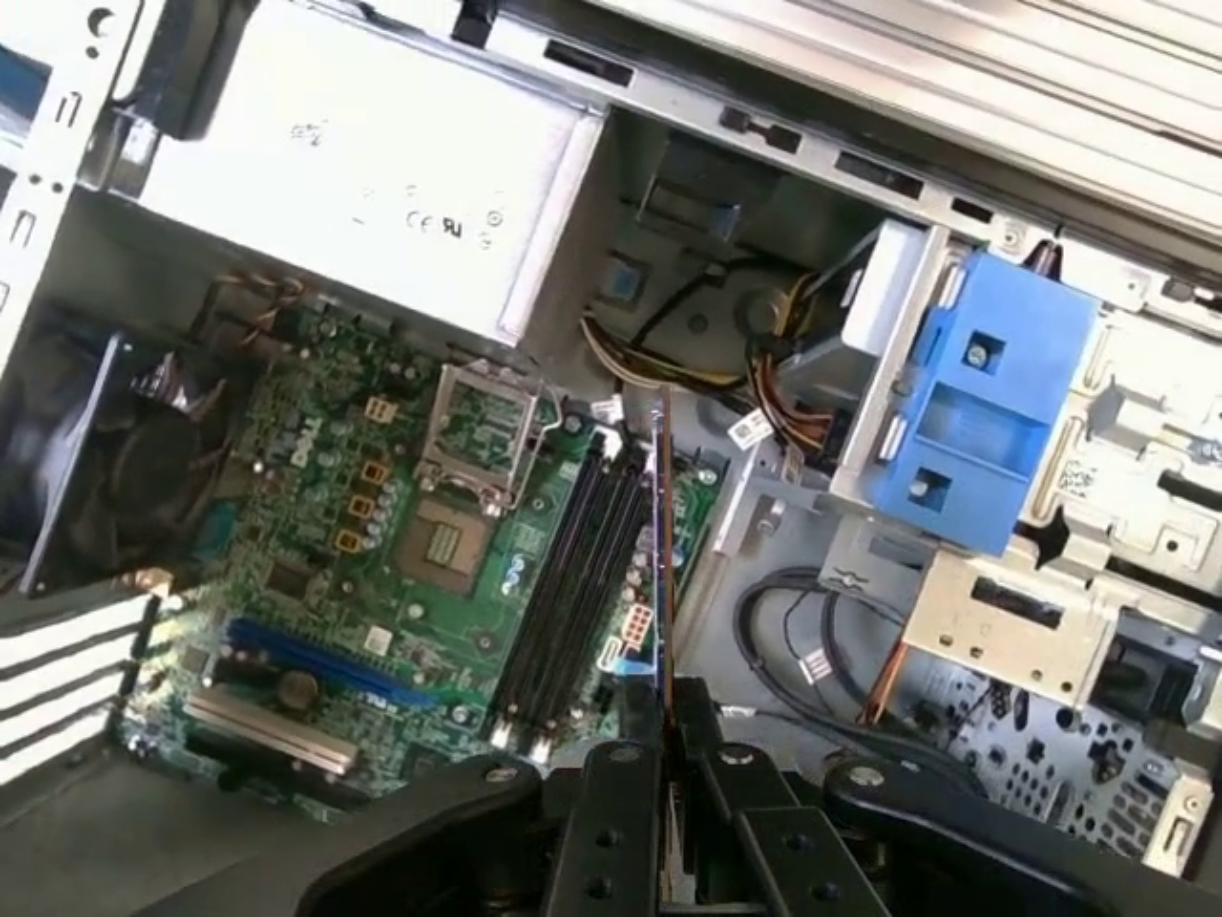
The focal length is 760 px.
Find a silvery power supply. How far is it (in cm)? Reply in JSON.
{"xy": [361, 174], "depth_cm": 23.3}
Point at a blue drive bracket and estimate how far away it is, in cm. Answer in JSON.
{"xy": [974, 402], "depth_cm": 22.4}
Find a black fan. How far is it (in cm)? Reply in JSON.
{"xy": [86, 459], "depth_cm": 24.6}
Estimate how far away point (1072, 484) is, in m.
0.23
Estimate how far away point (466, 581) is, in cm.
37.5
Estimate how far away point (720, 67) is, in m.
0.22
